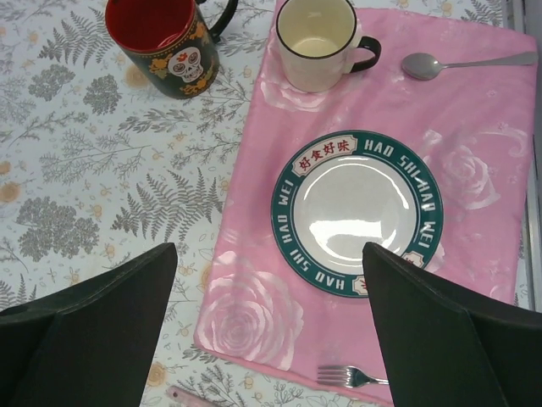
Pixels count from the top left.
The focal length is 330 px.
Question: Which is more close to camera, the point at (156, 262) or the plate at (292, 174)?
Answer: the point at (156, 262)

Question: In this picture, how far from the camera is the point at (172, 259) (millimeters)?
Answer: 145 mm

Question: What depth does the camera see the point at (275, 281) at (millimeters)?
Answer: 403 mm

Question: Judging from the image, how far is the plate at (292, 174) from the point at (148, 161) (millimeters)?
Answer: 202 mm

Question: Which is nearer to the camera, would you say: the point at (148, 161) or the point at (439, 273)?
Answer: the point at (439, 273)

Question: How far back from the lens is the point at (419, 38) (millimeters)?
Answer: 430 mm

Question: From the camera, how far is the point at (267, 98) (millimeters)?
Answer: 437 mm

